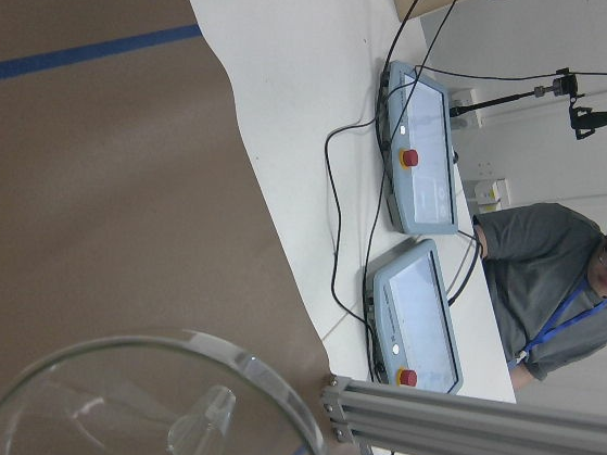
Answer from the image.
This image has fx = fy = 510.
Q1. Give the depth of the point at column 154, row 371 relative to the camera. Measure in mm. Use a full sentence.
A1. Measured from the camera, the point at column 154, row 371 is 234 mm away.

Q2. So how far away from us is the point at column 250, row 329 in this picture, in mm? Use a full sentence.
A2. The point at column 250, row 329 lies at roughly 448 mm from the camera.

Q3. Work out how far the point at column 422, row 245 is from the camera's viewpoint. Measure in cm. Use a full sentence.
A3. The range from the camera to the point at column 422, row 245 is 89 cm.

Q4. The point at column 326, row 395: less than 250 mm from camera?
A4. no

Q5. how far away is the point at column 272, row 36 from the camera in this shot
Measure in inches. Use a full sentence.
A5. The point at column 272, row 36 has a depth from the camera of 26 in.

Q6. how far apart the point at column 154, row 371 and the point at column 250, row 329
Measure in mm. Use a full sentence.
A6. The actual distance between the point at column 154, row 371 and the point at column 250, row 329 is close to 217 mm.

